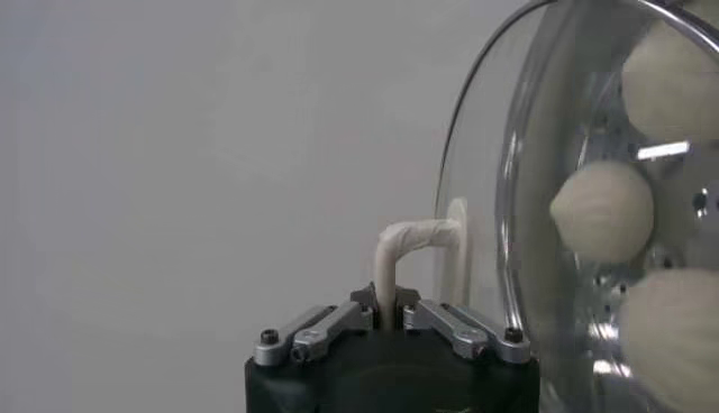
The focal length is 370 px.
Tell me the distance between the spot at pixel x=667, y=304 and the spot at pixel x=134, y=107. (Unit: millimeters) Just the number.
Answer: 599
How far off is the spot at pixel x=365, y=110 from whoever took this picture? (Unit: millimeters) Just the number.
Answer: 510
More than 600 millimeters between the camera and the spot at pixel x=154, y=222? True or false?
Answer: False.
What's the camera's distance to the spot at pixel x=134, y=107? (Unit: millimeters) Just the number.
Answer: 504
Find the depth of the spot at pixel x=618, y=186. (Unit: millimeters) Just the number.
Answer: 254
